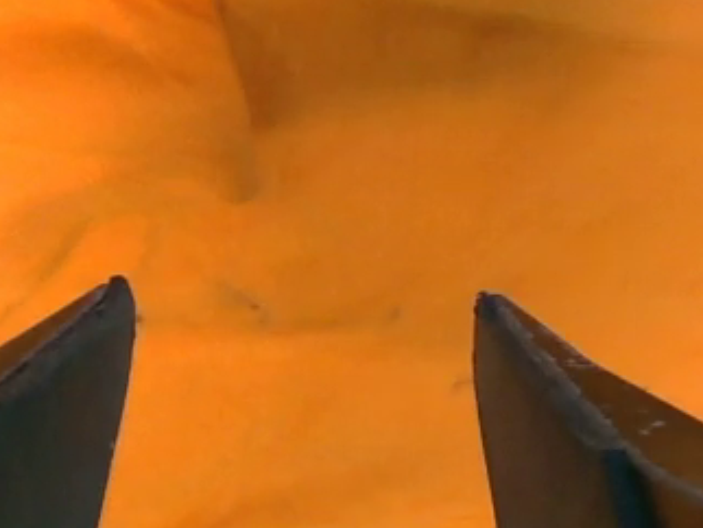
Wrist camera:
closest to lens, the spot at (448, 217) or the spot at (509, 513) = The spot at (509, 513)
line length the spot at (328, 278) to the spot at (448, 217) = 1.5 inches
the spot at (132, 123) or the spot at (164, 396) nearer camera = The spot at (132, 123)
